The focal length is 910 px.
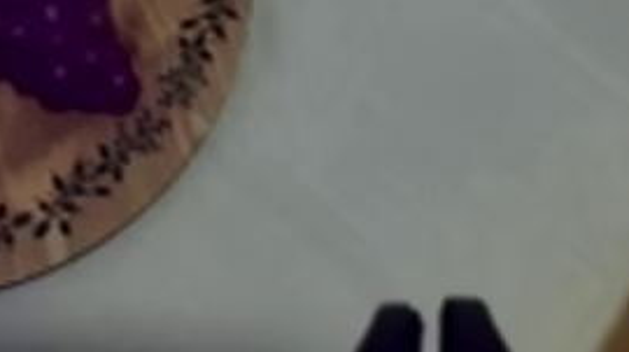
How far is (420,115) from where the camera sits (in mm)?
425

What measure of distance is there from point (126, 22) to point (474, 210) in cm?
18.1

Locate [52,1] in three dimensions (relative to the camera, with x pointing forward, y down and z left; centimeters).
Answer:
(35.4, -6.9, 10.8)

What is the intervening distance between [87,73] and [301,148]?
103 millimetres

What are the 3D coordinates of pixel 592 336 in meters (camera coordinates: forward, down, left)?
(0.406, 0.077, -0.128)

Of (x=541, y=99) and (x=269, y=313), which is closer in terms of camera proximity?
(x=269, y=313)

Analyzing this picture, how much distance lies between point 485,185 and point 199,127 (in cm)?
13.6

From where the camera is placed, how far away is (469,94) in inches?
17.05

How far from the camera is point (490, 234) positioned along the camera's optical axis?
41.2 centimetres

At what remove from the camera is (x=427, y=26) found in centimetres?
44.1

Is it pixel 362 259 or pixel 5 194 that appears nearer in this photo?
pixel 5 194

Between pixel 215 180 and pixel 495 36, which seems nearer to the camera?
pixel 215 180

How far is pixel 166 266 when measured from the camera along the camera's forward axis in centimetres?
37.6

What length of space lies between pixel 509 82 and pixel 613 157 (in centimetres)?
6.6

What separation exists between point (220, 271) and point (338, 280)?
0.052m

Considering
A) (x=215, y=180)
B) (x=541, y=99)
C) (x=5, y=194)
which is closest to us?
(x=5, y=194)

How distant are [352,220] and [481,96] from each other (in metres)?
0.093

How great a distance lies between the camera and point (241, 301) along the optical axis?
1.241 ft

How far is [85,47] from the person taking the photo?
1.170 ft

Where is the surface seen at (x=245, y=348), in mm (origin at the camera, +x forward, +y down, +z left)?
(372, 71, 29)

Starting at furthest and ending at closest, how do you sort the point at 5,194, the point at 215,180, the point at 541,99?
the point at 541,99
the point at 215,180
the point at 5,194

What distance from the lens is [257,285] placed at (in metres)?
0.382

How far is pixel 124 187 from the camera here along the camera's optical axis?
372 mm
